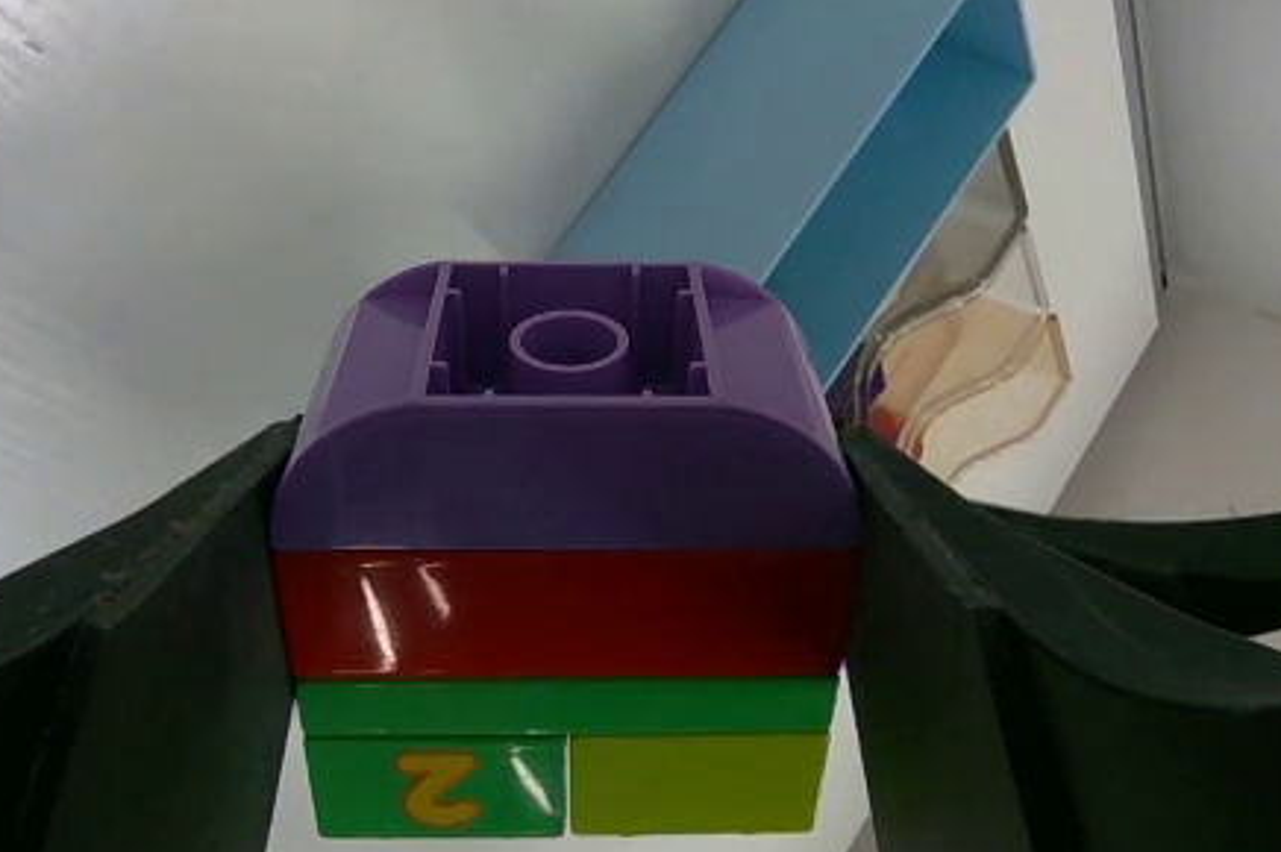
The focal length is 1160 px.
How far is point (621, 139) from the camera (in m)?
0.368
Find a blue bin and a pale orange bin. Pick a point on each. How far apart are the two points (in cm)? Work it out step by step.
Blue bin: at (821, 139), depth: about 34.1 cm
Pale orange bin: at (973, 365), depth: about 54.2 cm
Difference across the image: about 13.2 cm
Depth difference = 54.2 - 34.1 = 20.1 cm
Straight-line distance = sqrt(difference across the image^2 + depth difference^2) = sqrt(13.2^2 + 20.1^2) = 24.0 cm
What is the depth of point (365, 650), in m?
0.127
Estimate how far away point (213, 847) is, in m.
0.105
